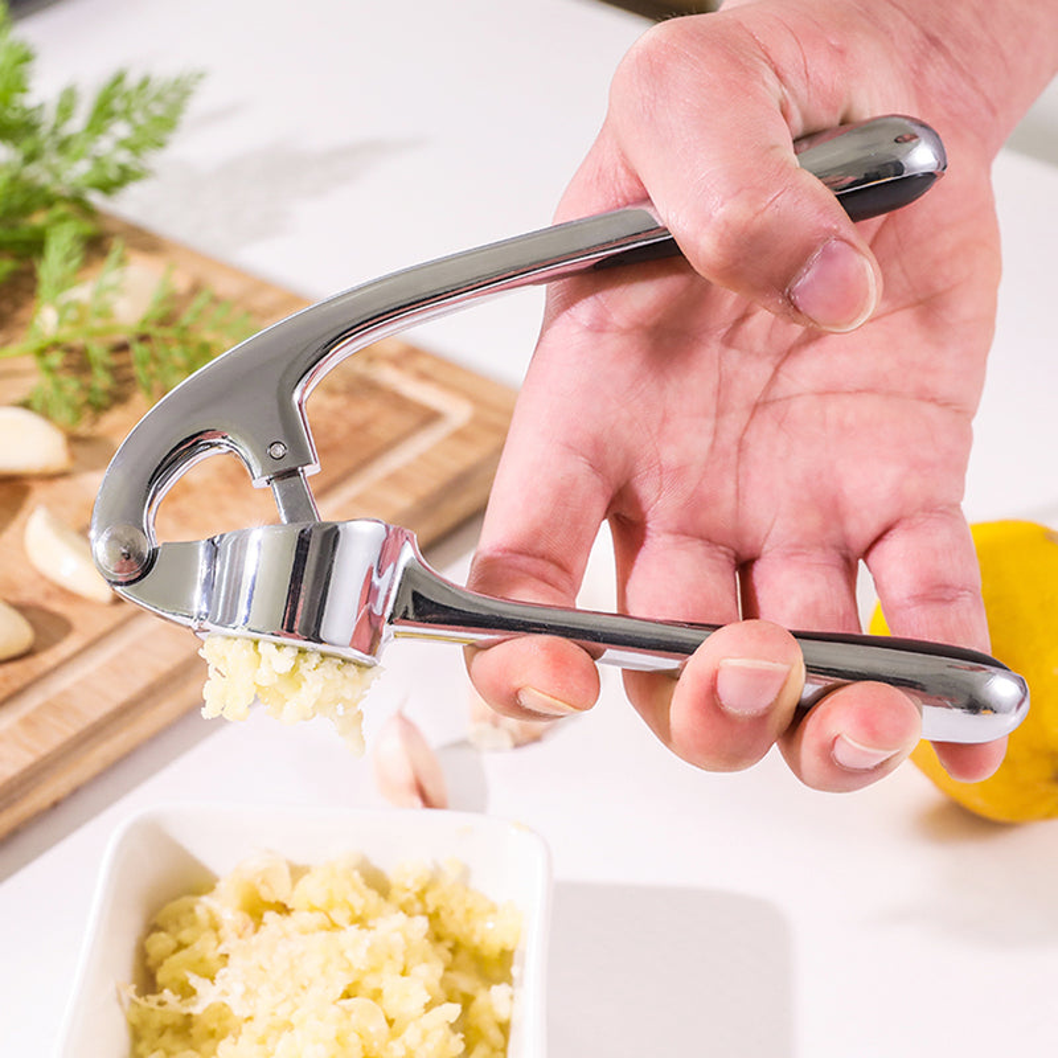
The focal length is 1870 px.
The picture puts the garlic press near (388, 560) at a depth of 336 mm.
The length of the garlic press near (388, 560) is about 170 mm.
